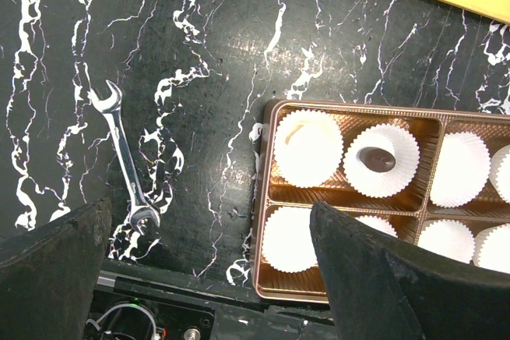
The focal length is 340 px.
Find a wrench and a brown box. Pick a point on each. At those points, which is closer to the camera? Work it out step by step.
Wrench: pixel (143, 211), depth: about 38.6 cm
Brown box: pixel (406, 209), depth: about 33.5 cm
Compare the depths: 33.5 < 38.6
Answer: brown box
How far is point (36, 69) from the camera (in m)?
0.351
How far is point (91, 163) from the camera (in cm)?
37.4
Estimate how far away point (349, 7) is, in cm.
33.2
